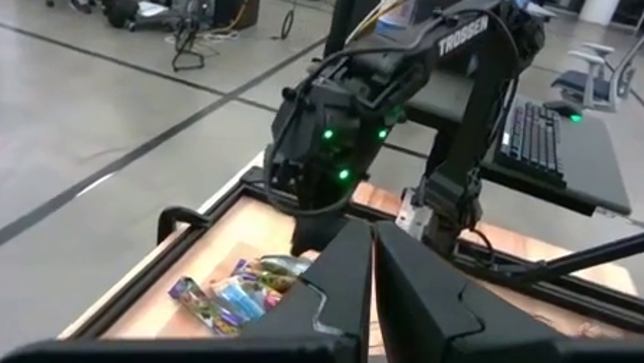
> Camera distance of the keyboard at pixel (530,141)? [cm] Return JSON.
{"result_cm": 109}
> Compute the norm of the vector from the keyboard at pixel (530,141) to point (610,12). [cm] Return JSON.
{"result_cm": 472}
> Please give distance of point (12,311) from point (447,265). [cm] Return JSON.
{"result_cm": 183}
> I'd like the distance from the camera to point (12,311). [cm] Return JSON.
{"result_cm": 154}
> How far are point (101,77) and point (598,294) from each other? [cm] Return JSON.
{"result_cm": 315}
> Taking depth into account, what's the distance between point (97,192) and point (578,202)? [cm] Return JSON.
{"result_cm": 193}
> Depth reading at point (578,202)? [cm] Return JSON.
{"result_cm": 98}
